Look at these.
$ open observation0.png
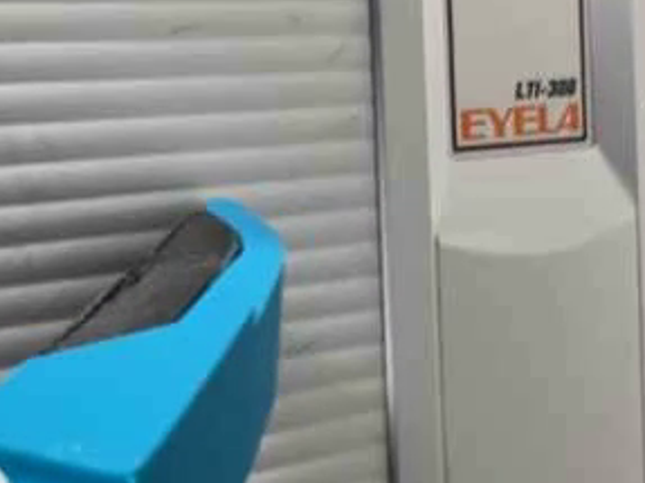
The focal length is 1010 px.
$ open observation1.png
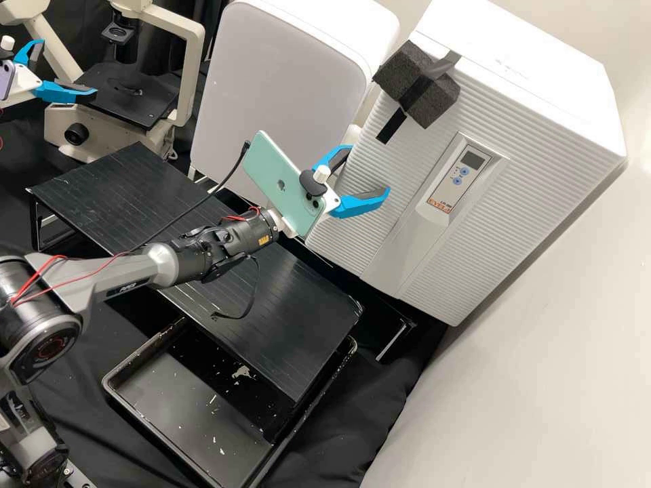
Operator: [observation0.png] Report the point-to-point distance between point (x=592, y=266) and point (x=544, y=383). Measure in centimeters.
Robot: About 2.7 centimeters
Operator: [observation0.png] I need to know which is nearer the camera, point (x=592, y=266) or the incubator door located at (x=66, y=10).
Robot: The incubator door located at (x=66, y=10)
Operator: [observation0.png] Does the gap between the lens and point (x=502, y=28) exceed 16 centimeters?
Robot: Yes
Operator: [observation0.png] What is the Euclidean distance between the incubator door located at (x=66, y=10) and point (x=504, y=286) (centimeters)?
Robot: About 10.7 centimeters
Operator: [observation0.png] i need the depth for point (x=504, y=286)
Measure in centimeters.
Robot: About 21.7 centimeters
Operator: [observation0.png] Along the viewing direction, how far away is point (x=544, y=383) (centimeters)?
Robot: About 22.5 centimeters
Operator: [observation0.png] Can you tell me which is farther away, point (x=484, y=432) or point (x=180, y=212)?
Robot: Point (x=484, y=432)
